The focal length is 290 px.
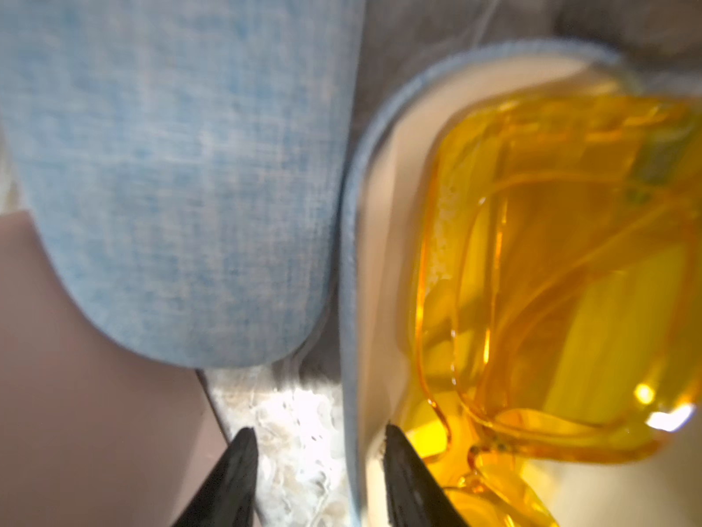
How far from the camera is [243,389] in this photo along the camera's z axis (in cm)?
10.4

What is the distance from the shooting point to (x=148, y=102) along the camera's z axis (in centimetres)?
4.1

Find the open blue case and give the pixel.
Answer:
(348, 283)

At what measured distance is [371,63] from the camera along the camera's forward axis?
68mm

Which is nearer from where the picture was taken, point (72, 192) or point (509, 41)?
point (72, 192)

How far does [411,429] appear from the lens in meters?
0.098

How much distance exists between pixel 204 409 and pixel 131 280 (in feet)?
0.255

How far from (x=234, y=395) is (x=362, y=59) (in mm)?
107

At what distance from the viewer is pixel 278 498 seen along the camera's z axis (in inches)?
4.94

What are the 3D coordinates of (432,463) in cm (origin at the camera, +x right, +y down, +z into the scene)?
(2.7, 6.3, 10.1)

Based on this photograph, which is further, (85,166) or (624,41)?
(624,41)

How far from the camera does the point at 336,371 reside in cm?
10.0

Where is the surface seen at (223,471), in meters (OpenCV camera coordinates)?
(-0.032, 0.049, 0.070)

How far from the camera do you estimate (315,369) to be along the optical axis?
10.0 centimetres

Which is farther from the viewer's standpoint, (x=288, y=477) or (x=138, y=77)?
(x=288, y=477)

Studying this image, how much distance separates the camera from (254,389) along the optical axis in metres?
0.104

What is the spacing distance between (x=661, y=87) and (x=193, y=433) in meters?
0.157

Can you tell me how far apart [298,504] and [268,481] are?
0.018m
